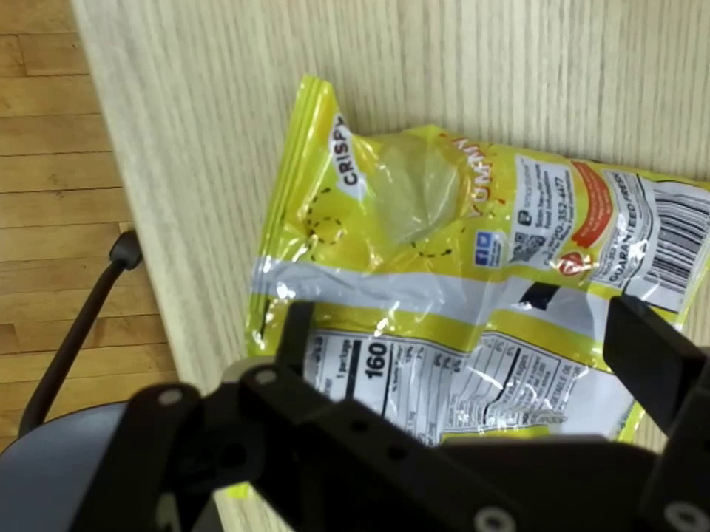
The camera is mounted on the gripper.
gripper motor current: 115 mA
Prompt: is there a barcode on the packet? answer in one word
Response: yes

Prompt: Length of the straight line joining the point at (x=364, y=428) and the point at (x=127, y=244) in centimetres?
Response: 86.7

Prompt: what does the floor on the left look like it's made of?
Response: wooden boards

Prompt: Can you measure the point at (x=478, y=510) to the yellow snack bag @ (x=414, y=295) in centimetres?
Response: 9.8

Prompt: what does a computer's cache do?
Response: it keeps recently or often used data close by so it can be fetched faster.

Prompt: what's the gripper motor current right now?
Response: the gripper motor current is 115 mA.

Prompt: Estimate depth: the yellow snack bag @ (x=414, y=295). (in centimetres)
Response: 16.7

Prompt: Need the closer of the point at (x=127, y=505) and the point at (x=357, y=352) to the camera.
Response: point at (x=127, y=505)

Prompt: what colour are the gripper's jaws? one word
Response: black

